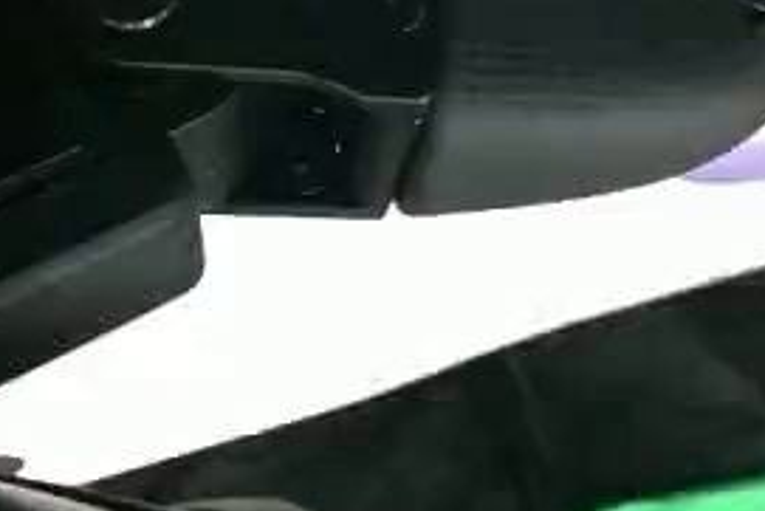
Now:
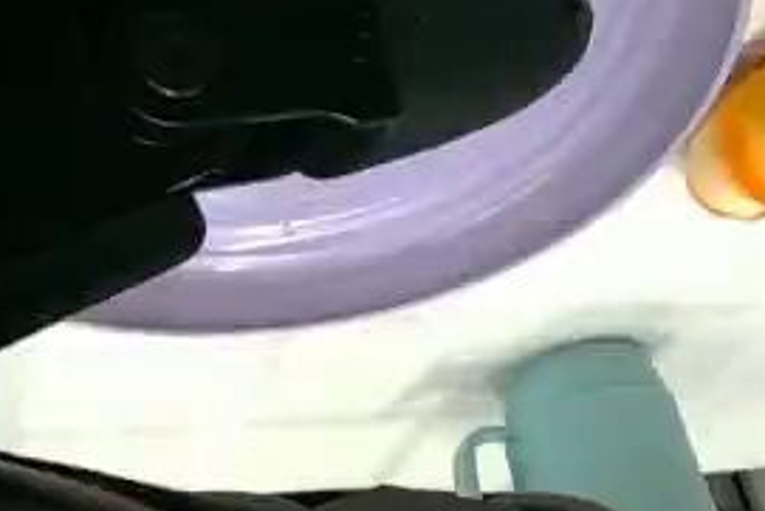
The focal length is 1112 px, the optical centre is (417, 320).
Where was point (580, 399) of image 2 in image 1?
out of view
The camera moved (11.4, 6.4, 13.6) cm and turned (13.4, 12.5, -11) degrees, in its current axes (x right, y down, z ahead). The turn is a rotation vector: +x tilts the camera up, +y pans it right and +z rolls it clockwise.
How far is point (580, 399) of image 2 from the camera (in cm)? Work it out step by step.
Same point in image 1: out of view, so can't triangulate
Estimated depth ≈ 43.7 cm
